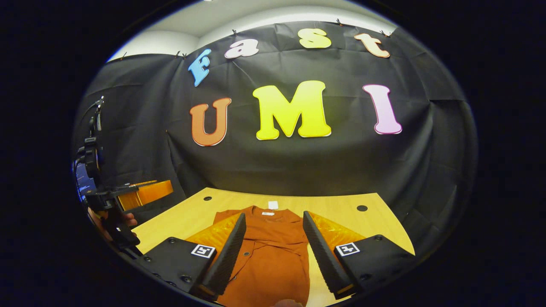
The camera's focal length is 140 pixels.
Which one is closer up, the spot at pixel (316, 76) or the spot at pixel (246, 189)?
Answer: the spot at pixel (316, 76)
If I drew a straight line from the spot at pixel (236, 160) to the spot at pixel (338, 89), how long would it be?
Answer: 66.2 centimetres
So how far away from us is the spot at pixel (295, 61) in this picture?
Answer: 54.0 centimetres
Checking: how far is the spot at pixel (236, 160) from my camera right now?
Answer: 71.8 centimetres
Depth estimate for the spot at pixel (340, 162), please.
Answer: 58.9 centimetres
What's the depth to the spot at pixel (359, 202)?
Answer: 53.7 centimetres
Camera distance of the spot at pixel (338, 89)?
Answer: 51.8 centimetres
